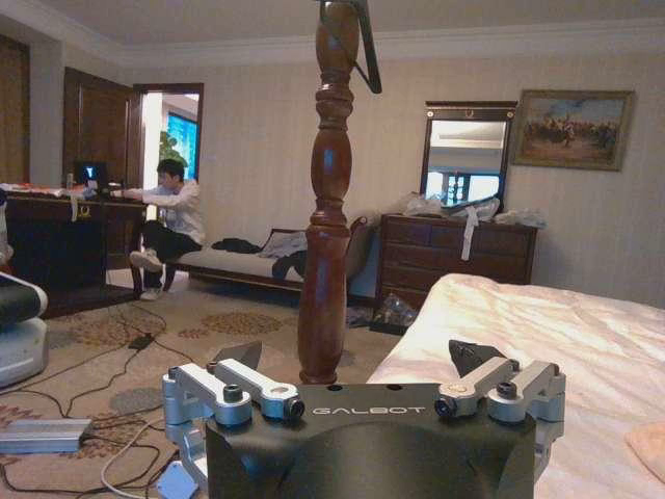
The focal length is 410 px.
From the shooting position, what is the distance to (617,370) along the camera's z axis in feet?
2.361

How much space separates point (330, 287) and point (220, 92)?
162.50 inches

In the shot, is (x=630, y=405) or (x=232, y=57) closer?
(x=630, y=405)

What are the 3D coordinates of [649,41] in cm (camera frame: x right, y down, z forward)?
(242.2, -164.4, 314.0)

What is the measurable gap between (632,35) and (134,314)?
14.251ft

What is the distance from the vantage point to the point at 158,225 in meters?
3.416

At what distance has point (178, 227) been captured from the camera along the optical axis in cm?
367.3

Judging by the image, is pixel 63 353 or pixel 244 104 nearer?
pixel 63 353

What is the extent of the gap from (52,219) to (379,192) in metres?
2.590

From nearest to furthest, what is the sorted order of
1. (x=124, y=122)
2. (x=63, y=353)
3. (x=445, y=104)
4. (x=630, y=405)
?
1. (x=630, y=405)
2. (x=63, y=353)
3. (x=445, y=104)
4. (x=124, y=122)

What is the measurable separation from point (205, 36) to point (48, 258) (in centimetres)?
265.5

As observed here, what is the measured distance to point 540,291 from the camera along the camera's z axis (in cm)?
161.4

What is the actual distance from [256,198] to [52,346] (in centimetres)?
244.0

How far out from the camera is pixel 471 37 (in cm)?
351.6

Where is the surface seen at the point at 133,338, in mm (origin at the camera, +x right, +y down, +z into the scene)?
(-1235, 513, 2499)

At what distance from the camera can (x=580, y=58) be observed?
328.3cm

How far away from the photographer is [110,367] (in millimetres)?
2056

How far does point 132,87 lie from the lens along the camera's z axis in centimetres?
460.5

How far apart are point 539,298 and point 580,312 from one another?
0.190 metres

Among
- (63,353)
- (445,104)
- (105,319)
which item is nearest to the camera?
(63,353)

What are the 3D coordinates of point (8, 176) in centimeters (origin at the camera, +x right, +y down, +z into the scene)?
(-333.9, -80.4, 415.7)

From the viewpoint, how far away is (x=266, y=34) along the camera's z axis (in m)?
3.997
